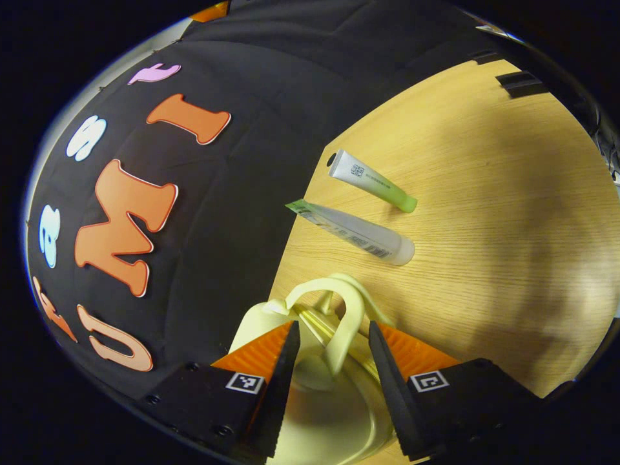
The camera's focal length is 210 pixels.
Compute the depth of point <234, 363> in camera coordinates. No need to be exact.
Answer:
The camera is 8 centimeters from point <234, 363>.
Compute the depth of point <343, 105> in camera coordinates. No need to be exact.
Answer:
The camera is 56 centimeters from point <343, 105>.
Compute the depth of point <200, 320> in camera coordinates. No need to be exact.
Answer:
The camera is 43 centimeters from point <200, 320>.
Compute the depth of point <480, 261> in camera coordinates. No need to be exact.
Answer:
The camera is 13 centimeters from point <480, 261>.
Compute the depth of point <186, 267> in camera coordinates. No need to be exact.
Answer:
The camera is 43 centimeters from point <186, 267>.
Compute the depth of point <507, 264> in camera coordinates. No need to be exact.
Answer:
The camera is 11 centimeters from point <507, 264>.
